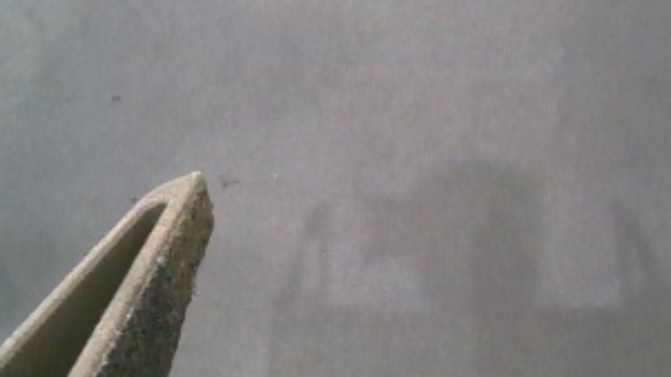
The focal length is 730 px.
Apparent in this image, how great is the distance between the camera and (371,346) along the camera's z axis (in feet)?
0.751

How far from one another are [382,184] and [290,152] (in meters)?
0.035

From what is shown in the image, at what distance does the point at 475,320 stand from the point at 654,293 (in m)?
0.059

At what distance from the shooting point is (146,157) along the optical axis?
10.67 inches

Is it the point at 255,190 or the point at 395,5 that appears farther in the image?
the point at 395,5

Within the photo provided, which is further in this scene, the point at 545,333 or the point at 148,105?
the point at 148,105

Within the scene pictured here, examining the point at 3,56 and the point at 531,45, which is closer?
the point at 531,45

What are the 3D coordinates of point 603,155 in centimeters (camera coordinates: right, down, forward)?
(9.5, -1.2, 24.9)

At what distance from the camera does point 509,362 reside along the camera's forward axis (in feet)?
0.724

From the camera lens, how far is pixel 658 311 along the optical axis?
0.726 feet

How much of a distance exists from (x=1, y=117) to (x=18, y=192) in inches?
1.36

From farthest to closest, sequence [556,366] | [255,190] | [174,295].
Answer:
[255,190], [556,366], [174,295]

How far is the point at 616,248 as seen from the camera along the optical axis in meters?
0.232

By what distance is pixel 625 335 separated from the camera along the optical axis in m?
0.219

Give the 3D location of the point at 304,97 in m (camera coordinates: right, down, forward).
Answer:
(-0.010, -0.034, 0.274)

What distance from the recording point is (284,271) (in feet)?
0.802

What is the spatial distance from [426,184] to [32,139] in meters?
0.146

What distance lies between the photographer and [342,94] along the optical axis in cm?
27.3

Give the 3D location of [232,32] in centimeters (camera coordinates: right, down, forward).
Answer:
(-3.8, -6.0, 29.2)

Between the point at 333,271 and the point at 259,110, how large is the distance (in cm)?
7.0

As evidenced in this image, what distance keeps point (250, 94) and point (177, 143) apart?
0.032m

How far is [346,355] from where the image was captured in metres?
0.229

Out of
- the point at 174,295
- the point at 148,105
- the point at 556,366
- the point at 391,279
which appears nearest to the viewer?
the point at 174,295
